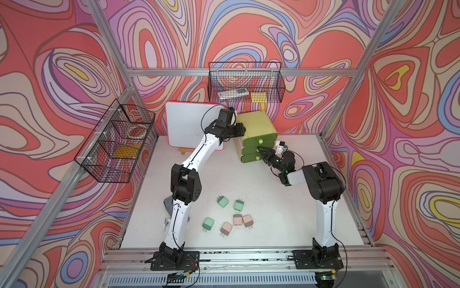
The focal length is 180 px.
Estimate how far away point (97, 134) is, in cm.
70.9
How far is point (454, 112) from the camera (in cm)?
52.8
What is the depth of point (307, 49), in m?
0.85
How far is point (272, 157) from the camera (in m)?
0.92
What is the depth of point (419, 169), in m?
0.61
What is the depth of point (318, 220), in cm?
64.5
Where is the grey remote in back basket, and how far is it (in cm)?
(233, 93), 90.5 cm
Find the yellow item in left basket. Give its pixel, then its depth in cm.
(122, 151), 72.7 cm
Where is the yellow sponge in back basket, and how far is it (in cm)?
(262, 96), 92.7 cm
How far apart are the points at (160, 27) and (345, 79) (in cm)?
97.0
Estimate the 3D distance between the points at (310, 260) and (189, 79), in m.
1.05
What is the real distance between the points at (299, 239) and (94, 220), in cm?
89.4
